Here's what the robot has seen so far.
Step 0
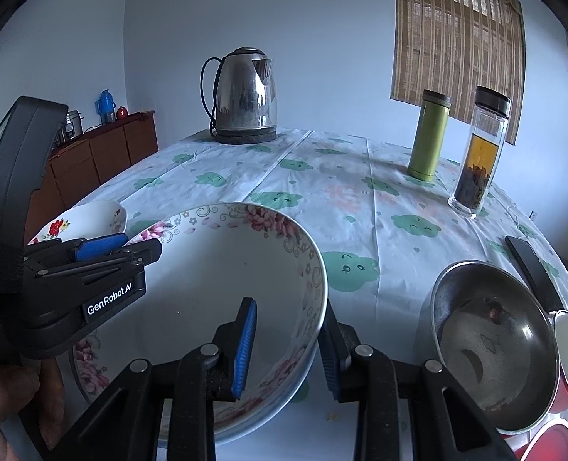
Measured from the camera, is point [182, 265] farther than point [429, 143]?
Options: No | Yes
No
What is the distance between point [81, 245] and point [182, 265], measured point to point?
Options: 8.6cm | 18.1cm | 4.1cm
8.6cm
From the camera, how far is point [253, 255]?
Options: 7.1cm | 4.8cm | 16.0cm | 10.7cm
16.0cm
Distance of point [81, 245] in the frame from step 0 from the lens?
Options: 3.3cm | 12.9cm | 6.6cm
12.9cm
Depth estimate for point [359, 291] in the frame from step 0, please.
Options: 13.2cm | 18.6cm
18.6cm
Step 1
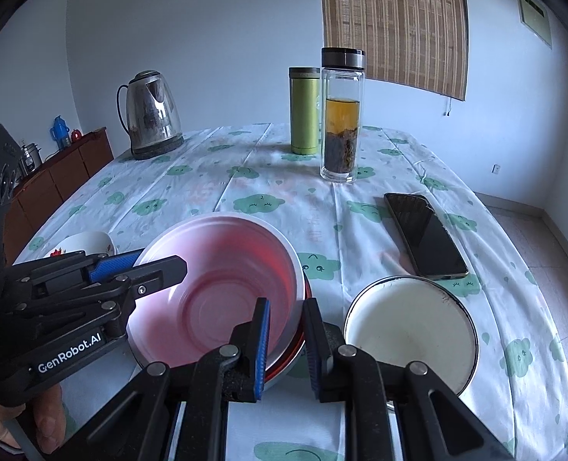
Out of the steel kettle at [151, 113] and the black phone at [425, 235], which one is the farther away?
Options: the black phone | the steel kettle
the steel kettle
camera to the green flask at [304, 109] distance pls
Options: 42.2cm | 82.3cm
42.2cm
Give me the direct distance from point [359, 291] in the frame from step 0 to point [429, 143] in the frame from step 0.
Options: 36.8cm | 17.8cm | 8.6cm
36.8cm
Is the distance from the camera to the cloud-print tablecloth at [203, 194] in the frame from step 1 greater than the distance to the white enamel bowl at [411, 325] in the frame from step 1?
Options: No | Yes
Yes
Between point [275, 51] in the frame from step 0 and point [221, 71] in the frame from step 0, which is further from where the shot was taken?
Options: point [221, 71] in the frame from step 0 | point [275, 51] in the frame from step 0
point [275, 51] in the frame from step 0
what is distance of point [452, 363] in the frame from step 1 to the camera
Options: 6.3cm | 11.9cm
11.9cm
